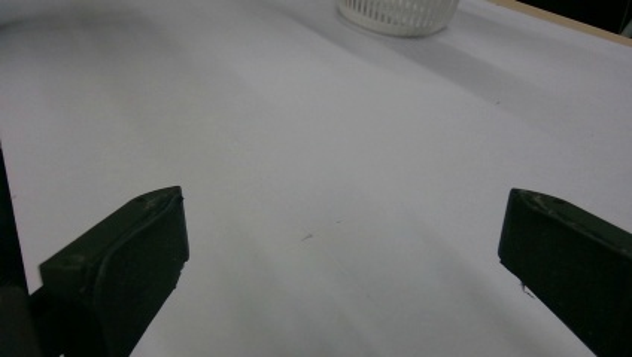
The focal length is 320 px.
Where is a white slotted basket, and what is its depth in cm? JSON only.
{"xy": [398, 18], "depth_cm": 31.1}
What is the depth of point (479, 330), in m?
0.139
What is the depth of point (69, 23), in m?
0.331
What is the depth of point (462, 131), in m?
0.229
